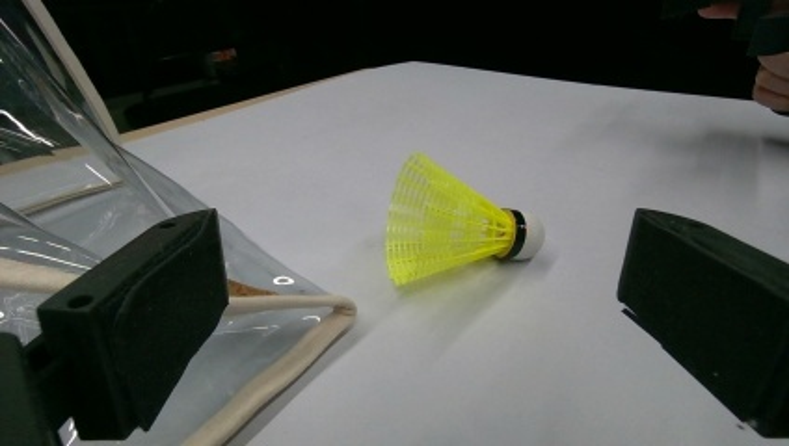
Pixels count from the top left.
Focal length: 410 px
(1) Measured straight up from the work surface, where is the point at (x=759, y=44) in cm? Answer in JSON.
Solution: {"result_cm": 9.4}
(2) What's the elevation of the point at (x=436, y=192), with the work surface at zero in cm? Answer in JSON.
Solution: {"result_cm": 4.2}
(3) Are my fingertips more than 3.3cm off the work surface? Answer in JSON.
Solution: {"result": true}
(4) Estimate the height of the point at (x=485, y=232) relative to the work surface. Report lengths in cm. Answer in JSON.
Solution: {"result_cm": 2.3}
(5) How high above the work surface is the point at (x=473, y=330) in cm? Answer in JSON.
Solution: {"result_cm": 0.0}
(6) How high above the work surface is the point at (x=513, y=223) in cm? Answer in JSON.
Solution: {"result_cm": 2.5}
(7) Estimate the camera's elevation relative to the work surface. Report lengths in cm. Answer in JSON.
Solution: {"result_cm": 13.4}
